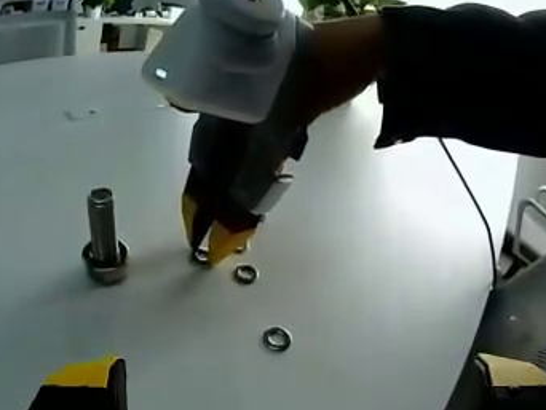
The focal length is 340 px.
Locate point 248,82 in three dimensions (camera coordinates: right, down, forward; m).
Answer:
(-0.012, -0.057, 0.151)

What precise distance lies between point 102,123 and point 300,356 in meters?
0.43

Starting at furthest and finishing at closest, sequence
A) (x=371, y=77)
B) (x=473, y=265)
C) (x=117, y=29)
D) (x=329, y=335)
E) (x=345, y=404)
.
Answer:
1. (x=117, y=29)
2. (x=473, y=265)
3. (x=329, y=335)
4. (x=371, y=77)
5. (x=345, y=404)

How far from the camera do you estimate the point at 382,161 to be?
1.914 feet

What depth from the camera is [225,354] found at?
19.4 centimetres

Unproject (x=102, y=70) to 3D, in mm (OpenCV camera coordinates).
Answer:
(-429, -340, 728)

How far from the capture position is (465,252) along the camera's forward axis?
0.38 meters

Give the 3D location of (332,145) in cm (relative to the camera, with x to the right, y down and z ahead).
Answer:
(10.6, -10.5, 58.8)

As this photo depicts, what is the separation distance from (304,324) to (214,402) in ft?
0.29

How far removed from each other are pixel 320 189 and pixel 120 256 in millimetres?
269

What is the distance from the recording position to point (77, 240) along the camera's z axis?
243mm

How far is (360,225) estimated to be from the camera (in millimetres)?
368

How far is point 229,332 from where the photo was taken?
209 millimetres

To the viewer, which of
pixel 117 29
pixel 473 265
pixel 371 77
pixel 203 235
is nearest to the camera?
pixel 371 77

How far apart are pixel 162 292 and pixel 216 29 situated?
174 millimetres

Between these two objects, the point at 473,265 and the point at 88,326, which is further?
the point at 473,265

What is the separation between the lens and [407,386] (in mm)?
196

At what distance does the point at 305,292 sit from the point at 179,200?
15.6 centimetres

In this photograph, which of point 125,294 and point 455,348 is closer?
point 125,294

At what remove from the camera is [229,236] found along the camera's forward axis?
0.755 feet

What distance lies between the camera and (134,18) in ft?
7.73

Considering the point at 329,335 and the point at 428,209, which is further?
the point at 428,209

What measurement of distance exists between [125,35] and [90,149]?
3.00m
